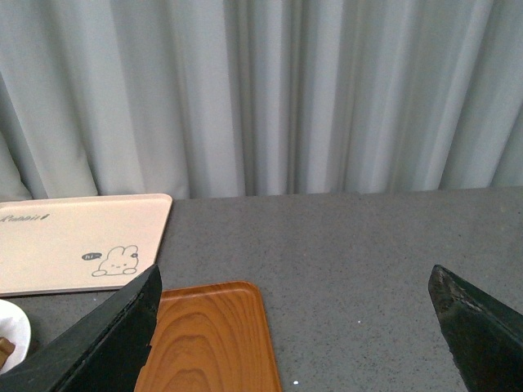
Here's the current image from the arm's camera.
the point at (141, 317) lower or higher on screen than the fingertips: lower
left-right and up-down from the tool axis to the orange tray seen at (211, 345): 2.8 inches to the left, 11.1 inches down
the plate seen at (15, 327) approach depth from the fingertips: 7.3 inches
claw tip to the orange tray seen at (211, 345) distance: 13.4 inches
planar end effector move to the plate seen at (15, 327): 12.2 inches to the left, 10.3 inches down
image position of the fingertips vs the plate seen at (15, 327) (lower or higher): higher
